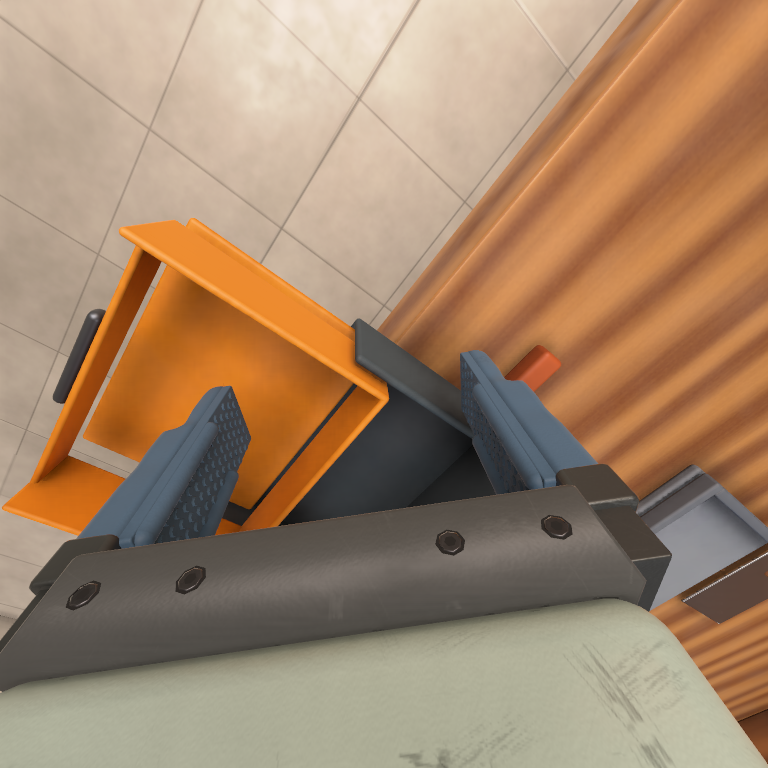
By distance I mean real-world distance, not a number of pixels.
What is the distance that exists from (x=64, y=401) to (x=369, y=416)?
0.13 meters

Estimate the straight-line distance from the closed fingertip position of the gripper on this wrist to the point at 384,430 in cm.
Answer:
6.5

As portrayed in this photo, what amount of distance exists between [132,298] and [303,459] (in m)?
0.10

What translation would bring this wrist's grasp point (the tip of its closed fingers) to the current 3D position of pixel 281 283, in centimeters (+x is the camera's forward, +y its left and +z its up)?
(1.0, 3.3, 5.2)

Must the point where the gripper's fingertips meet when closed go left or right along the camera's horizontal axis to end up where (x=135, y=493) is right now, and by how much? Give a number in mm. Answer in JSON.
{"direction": "left", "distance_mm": 51}

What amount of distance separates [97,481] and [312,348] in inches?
5.76

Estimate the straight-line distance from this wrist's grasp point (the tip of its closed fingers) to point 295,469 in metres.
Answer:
0.06

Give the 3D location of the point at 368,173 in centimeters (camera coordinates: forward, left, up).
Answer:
(77.1, 3.4, 46.0)

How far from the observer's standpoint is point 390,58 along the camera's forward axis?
0.68m

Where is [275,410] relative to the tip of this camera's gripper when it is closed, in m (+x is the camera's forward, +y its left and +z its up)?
(0.041, 0.046, -0.009)

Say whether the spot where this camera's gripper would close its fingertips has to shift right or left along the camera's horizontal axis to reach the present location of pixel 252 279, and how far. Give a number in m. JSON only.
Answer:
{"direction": "left", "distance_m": 0.038}

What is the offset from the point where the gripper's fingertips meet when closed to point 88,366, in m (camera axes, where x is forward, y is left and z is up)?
(-0.015, 0.101, 0.012)

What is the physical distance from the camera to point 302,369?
18.3 centimetres

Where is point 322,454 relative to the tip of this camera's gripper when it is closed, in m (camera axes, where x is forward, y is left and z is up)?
(0.008, 0.014, -0.026)

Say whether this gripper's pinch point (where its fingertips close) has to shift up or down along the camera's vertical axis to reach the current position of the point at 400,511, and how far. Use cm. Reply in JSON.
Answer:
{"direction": "down", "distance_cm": 1.8}

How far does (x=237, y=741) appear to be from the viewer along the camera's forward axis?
0.04 metres

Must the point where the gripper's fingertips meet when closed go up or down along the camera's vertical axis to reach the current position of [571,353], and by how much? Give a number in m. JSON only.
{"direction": "up", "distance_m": 0.023}

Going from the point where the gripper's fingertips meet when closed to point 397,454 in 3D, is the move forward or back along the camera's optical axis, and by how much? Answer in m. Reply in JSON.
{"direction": "forward", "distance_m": 0.068}

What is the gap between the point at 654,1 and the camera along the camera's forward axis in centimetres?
15.1

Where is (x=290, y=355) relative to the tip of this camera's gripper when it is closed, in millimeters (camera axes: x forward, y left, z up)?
(27, 33, 20)
